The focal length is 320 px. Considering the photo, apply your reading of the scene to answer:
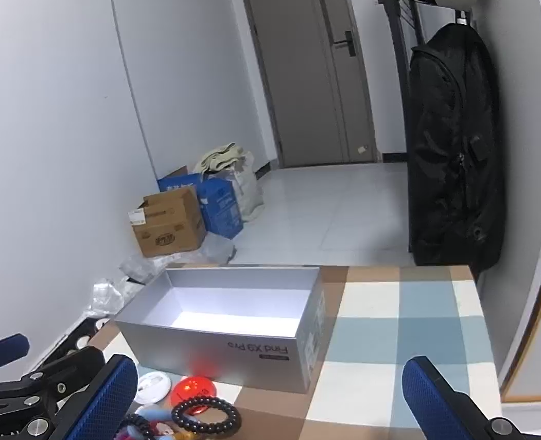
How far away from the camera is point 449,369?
208 millimetres

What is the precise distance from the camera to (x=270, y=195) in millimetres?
2134

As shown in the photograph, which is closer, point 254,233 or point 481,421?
point 481,421

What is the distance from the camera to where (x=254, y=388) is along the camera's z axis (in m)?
0.241

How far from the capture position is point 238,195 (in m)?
1.660

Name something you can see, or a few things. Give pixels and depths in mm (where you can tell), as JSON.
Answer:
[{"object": "black bracelet", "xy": [206, 416]}, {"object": "box", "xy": [232, 350], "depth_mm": 228}]

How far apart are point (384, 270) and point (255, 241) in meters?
1.170

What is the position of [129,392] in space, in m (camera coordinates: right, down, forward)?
(-0.049, 0.057, 0.089)

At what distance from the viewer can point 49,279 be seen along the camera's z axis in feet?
2.981

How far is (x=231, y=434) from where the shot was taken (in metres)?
0.200

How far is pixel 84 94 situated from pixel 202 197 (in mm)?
708

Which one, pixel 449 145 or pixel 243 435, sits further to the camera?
pixel 449 145

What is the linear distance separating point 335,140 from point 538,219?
2.329m

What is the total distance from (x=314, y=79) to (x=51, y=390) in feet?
8.529

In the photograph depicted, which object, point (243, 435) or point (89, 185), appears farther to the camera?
point (89, 185)

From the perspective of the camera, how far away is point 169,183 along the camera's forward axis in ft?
4.813

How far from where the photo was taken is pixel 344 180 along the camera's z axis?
2158mm

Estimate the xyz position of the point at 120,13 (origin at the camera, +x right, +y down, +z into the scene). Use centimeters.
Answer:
(-71.4, -103.7, 117.8)
